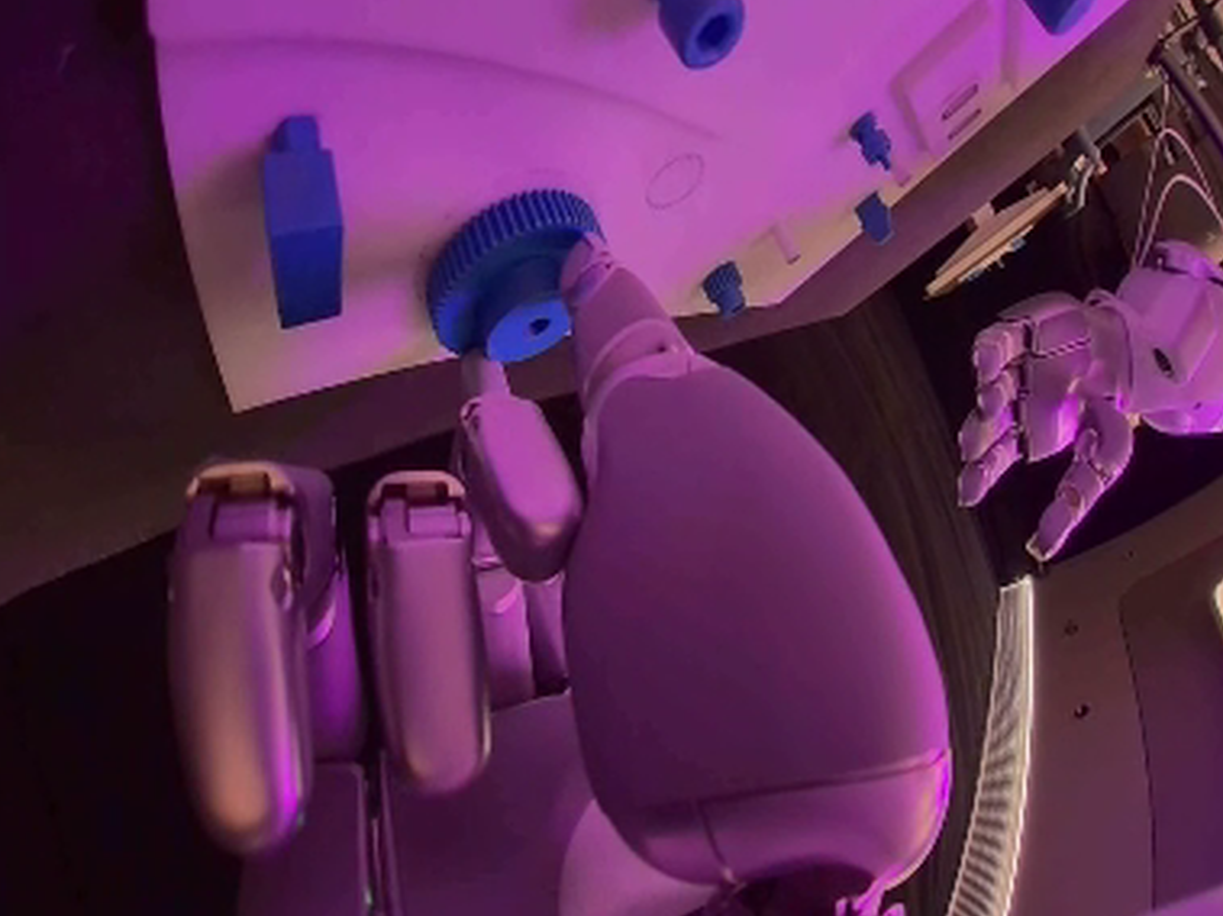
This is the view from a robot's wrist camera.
[request] If the arm on the image's left takes whichever of the two is further left, which does it take, the disc or the blue block near <304, 224>?
[reply] The blue block
[request] To widen the gap between the disc and the blue block near <304, 224> by moving only the disc, should it be shoved right or left in the image?
[reply] Right
[request] Starting at the camera, which would the arm touch after the longer straight move, the blue block near <304, 224> or the disc?
[reply] The disc
[request] If both were the same real size, which would look bigger in the photo: the blue block near <304, 224> or the disc?
[reply] The blue block
